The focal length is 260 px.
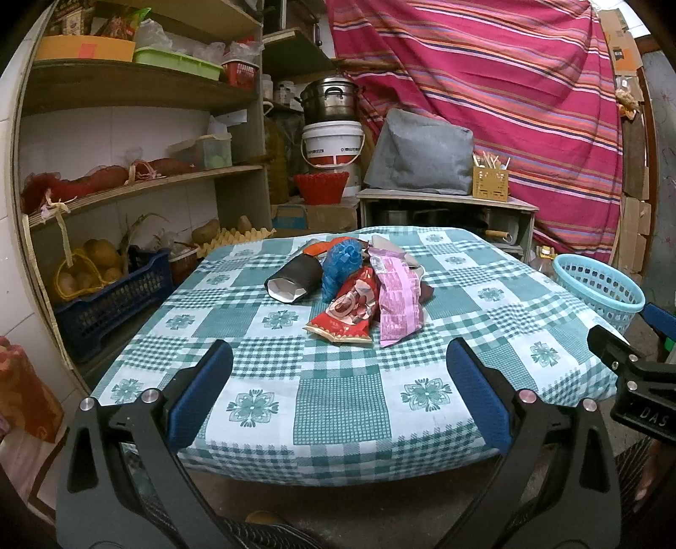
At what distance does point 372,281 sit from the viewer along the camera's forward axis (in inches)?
12.13

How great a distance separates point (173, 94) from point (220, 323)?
2.427 ft

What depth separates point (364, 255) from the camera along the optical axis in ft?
1.080

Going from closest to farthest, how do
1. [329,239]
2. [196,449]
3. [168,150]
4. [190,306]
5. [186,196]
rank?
1. [196,449]
2. [190,306]
3. [329,239]
4. [168,150]
5. [186,196]

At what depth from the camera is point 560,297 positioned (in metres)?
0.308

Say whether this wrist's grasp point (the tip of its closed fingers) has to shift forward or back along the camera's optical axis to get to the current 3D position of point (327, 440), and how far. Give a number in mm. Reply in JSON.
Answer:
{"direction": "forward", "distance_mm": 46}

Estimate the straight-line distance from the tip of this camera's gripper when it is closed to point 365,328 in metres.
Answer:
0.162

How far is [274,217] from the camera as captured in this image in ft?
3.343

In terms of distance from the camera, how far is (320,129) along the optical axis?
1.076 metres

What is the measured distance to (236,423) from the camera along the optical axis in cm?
18.6

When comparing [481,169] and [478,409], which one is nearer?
[478,409]

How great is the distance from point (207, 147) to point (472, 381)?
0.872 metres

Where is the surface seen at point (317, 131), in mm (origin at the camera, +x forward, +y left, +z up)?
(1085, 95, 638)

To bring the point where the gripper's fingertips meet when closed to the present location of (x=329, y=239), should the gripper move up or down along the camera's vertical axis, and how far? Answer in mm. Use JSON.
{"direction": "up", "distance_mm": 107}

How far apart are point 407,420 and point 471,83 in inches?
58.46

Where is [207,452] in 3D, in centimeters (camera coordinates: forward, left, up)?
(16.5, 11.4, -16.1)

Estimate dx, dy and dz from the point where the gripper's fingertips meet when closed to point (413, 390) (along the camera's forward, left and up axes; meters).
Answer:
(0.085, -0.070, -0.077)

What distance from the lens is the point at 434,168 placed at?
96.9 centimetres

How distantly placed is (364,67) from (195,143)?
1036mm

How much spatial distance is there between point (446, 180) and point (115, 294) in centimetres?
116.2

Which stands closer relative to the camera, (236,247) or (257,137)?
(236,247)

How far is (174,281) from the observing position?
0.606 metres

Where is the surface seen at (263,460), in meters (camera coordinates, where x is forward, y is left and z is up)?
(0.169, 0.062, -0.161)

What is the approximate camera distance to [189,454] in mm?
164

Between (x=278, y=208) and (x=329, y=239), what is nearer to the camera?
(x=329, y=239)

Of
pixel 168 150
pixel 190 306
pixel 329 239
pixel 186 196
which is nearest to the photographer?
pixel 190 306

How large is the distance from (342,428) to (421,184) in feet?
3.422
